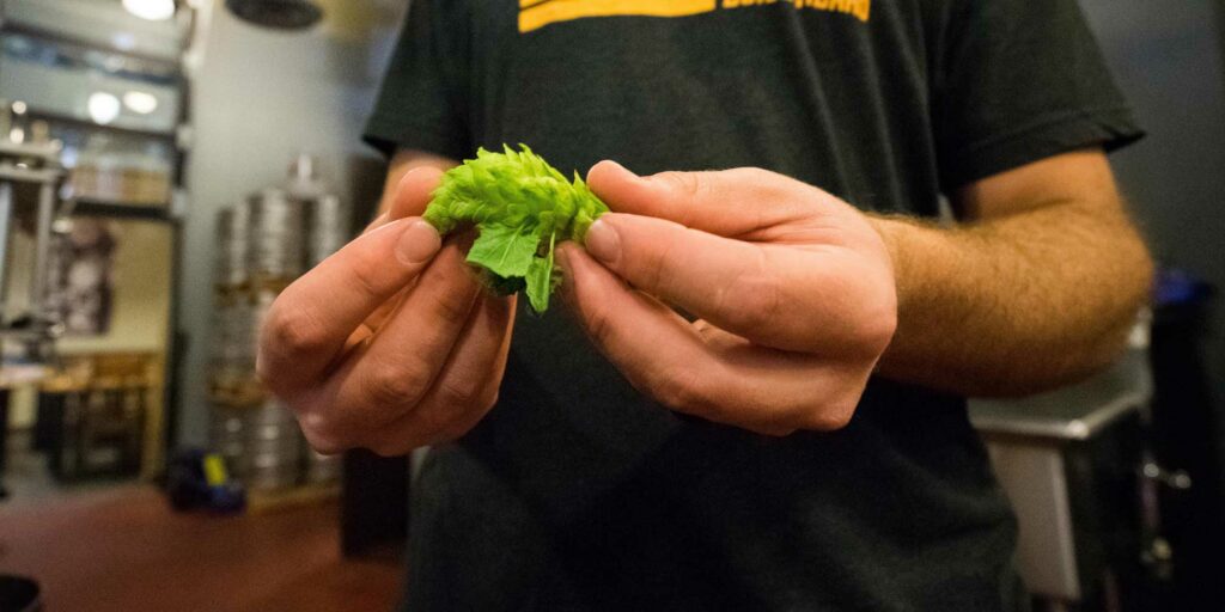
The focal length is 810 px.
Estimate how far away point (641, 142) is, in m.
1.120
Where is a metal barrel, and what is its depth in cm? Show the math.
Position in the image: (275, 237)
Opposite edges: (274, 189), (278, 281)
Size in the image = √((278 - 274)² + (281 - 189)²) = 92 px
Physical size ≈ 53.9 cm
Distance from the camera = focal length · physical size / size in the image = 810 · 53.9 / 92 = 474.6 cm
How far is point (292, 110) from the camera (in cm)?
561.3
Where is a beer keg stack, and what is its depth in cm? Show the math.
Position in the image: (239, 316)
Opposite edges: (251, 490), (296, 161)
Size in the image = √((296 - 251)² + (490 - 161)²) = 332 px
Physical size ≈ 195.8 cm
Distance from the camera = focal length · physical size / size in the image = 810 · 195.8 / 332 = 477.7 cm
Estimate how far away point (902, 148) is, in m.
1.152
